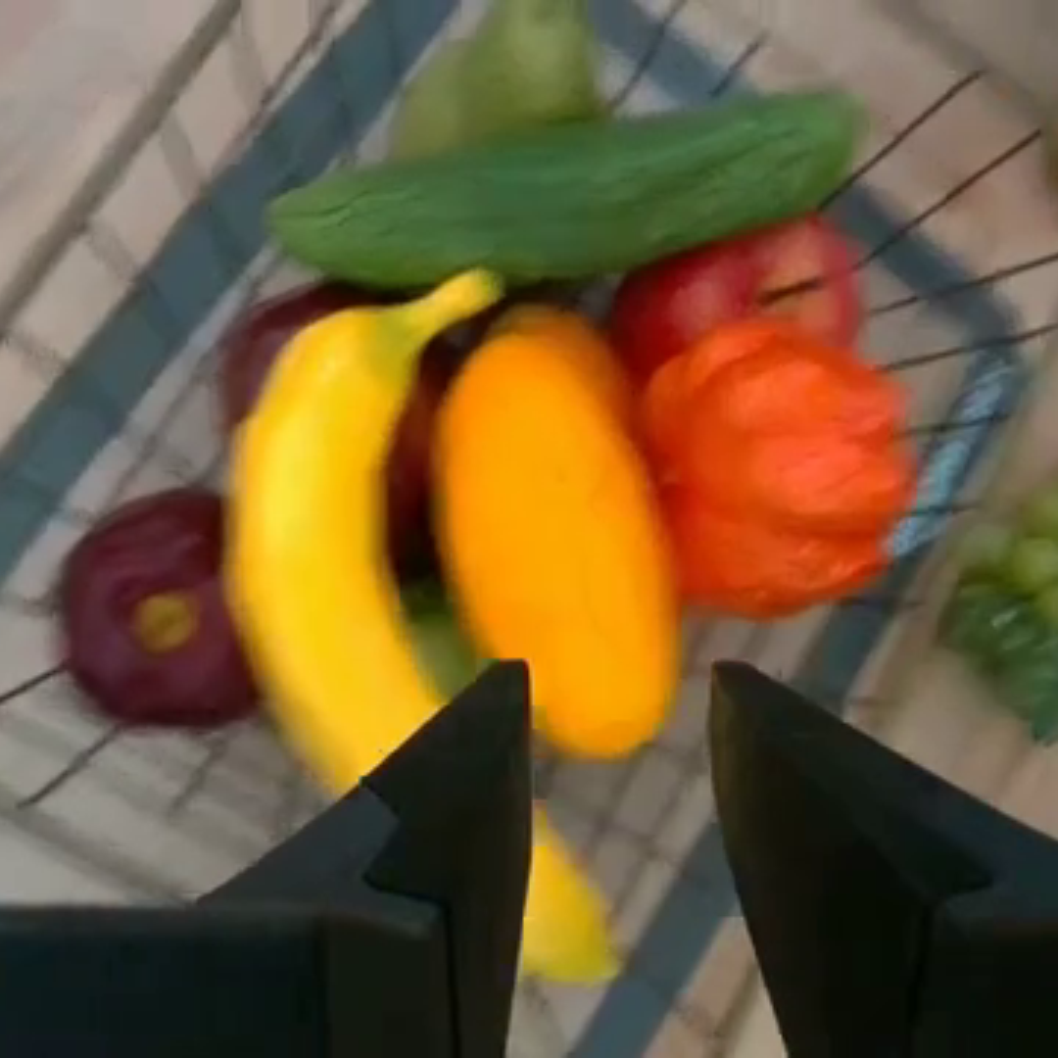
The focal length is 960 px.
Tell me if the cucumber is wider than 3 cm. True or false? true
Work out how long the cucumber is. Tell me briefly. Maybe 15.8 cm.
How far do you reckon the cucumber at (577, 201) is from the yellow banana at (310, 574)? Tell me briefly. About 12.1 cm apart.
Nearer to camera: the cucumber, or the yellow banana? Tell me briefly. The yellow banana is closest.
